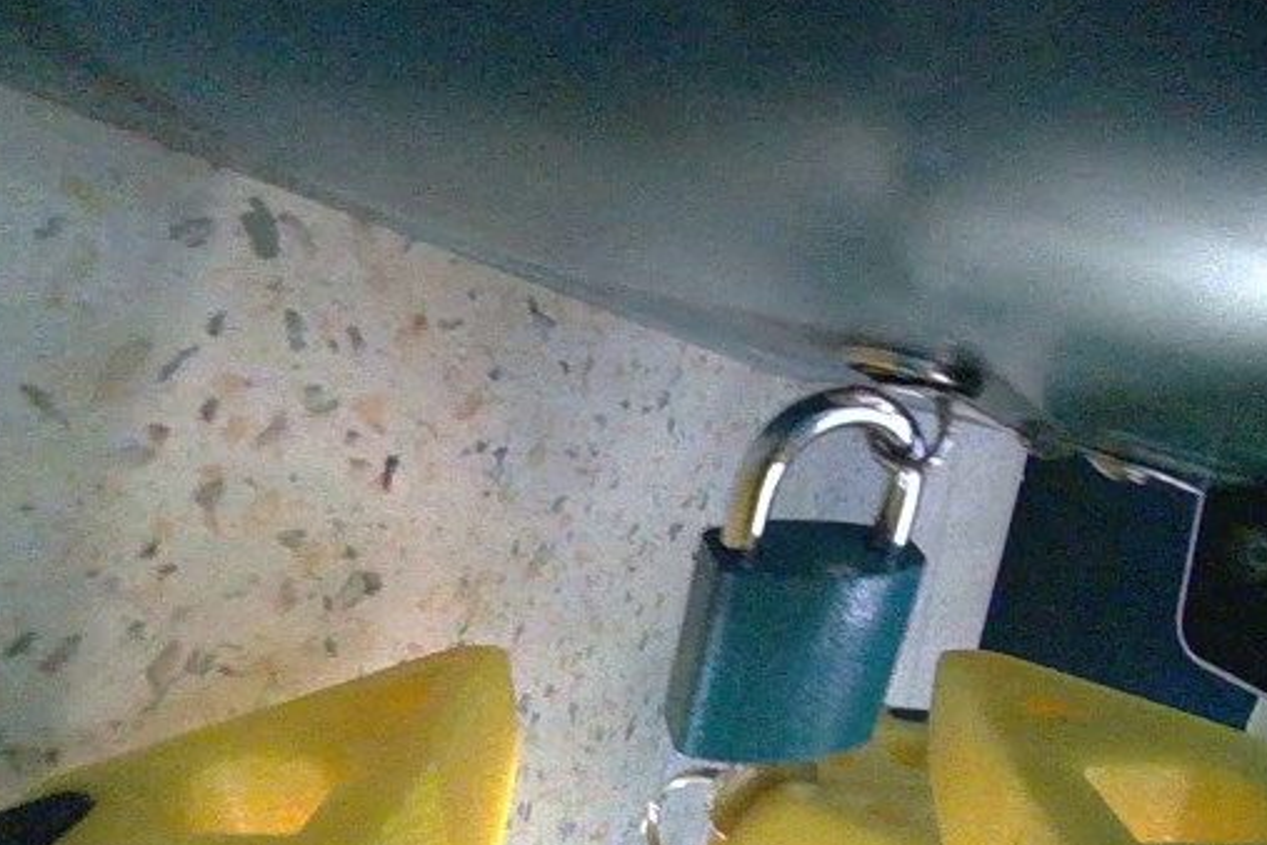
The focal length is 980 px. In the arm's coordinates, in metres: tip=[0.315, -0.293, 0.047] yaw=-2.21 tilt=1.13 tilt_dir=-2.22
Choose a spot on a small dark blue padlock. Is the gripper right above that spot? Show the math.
Small dark blue padlock: at (795, 643)
Where the gripper would land: (701, 691)
Gap right in the image ≈ 0.008 m
Gap up in the image ≈ 0.002 m
Image right, in the arm's axes = (cos(yaw), sin(yaw)) = (cos(-2.21), sin(-2.21)) = (-0.597, -0.803)
Image up, in the arm's axes = (-sin(yaw), cos(yaw)) = (0.803, -0.597)
Move = gap right × image right + gap up × image up = 0.008 × (-0.597, -0.803) + 0.002 × (0.803, -0.597) = (-0.003, -0.008) m
Target = tip + move = (0.315, -0.293) + (-0.003, -0.008) = (0.312, -0.301) m
Length of the move = √((-0.003)² + (-0.008)²) = 0.009 m
Lined up (within 0.02 m)? 0.009 < 0.02, so yes
